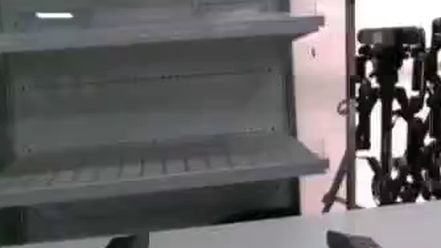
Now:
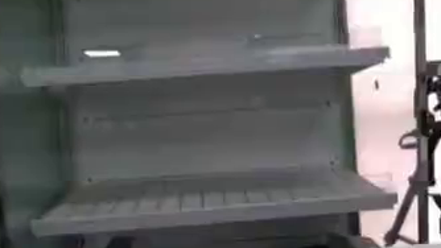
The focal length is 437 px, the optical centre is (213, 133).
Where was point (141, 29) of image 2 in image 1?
out of view
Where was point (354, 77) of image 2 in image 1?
[294, 44]
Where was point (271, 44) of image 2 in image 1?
[213, 9]
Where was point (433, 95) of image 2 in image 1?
[369, 62]
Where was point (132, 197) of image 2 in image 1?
[71, 167]
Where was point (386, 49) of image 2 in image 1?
[321, 17]
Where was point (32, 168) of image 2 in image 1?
out of view
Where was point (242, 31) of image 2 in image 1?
out of view
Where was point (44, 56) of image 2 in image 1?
out of view
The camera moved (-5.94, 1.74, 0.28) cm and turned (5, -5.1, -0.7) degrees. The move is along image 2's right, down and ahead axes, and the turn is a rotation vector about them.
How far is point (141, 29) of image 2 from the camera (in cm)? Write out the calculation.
Match in image 1: out of view, so can't triangulate
Depth ≈ 141.6 cm
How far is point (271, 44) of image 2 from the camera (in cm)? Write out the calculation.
Match in image 1: (213, 9)
Lens distortion: small
Corrected for the turn = (213, 9) rotated by (-5, 5.1, 0.7) degrees = (253, 49)
Shift in x = 253 − 271 = -18 px
Pixels from centre = 253 − 213 = 40 px
Depth = (focal length × move right − pixels from centre × move ahead) / shift = (437 × (-5.94) − 40 × 0.28) / (-18) = (-2595.78 − 11.2) / (-18) = -2606.98 / (-18) = 144.8 cm
